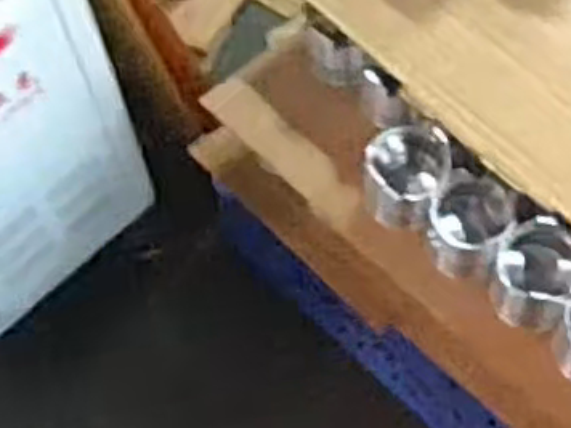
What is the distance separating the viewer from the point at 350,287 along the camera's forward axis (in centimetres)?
131.6

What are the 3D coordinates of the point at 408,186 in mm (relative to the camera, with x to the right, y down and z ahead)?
(138, -31, 1185)

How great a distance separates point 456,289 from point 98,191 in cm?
51.7

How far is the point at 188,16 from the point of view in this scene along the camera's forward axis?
1764 millimetres

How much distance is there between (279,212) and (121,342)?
16.94 inches

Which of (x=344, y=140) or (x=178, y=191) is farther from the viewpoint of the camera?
(x=178, y=191)

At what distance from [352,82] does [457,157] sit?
18.6 cm

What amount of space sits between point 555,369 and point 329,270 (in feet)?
1.08

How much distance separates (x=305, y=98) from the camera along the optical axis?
1304 mm

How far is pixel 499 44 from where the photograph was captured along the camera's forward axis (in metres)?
1.21

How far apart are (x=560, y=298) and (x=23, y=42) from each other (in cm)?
62.4

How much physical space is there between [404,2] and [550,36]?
181 mm

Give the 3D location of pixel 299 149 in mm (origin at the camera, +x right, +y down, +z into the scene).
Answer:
(17, -78, 1290)

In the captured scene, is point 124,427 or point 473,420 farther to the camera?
point 124,427

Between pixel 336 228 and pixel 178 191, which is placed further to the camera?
pixel 178 191

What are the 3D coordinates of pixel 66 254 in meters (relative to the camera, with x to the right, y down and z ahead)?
(-0.294, 0.055, 1.488)

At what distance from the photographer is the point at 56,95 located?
1.25 m

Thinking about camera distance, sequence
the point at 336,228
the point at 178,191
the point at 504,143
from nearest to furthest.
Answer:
the point at 504,143
the point at 336,228
the point at 178,191

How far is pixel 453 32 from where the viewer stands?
122.7 centimetres

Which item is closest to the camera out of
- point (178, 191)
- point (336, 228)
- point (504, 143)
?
point (504, 143)

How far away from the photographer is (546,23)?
120.5cm

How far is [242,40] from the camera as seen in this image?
1.72 m

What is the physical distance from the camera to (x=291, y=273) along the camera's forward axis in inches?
58.77
